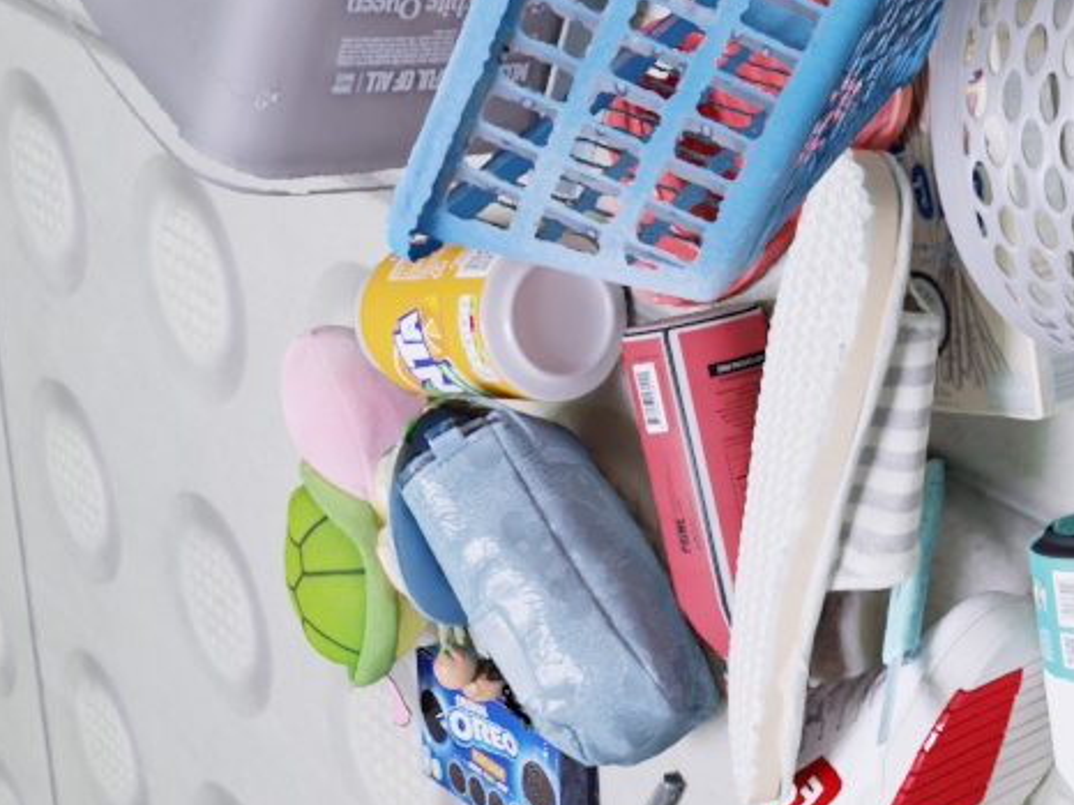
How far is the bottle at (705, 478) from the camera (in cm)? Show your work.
Edges: (759, 301), (715, 657)
Real size across the view ~ 15.5 cm
Size in pixels = sqrt((759 - 715)**2 + (657 - 301)**2) = 359 px
Focal length ~ 2110 px
Depth = focal length * real size / size in pixels = 2110 * 15.5 / 359 = 91.1 cm
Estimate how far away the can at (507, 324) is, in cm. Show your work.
Edges: (359, 300), (617, 361)
Real size across the view ~ 12.8 cm
Size in pixels = sqrt((617 - 359)**2 + (361 - 300)**2) = 265 px
Depth = focal length * real size / size in pixels = 2110 * 12.8 / 265 = 101.9 cm
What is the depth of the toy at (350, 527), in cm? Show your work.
Edges: (350, 327), (352, 685)
Real size across the view ~ 19.6 cm
Size in pixels = sqrt((352 - 350)**2 + (685 - 327)**2) = 358 px
Depth = focal length * real size / size in pixels = 2110 * 19.6 / 358 = 115.5 cm
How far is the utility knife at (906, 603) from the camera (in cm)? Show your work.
Edges: (930, 458), (883, 746)
Real size across the view ~ 11.0 cm
Size in pixels = sqrt((930 - 883)**2 + (746 - 458)**2) = 292 px
Depth = focal length * real size / size in pixels = 2110 * 11.0 / 292 = 79.5 cm
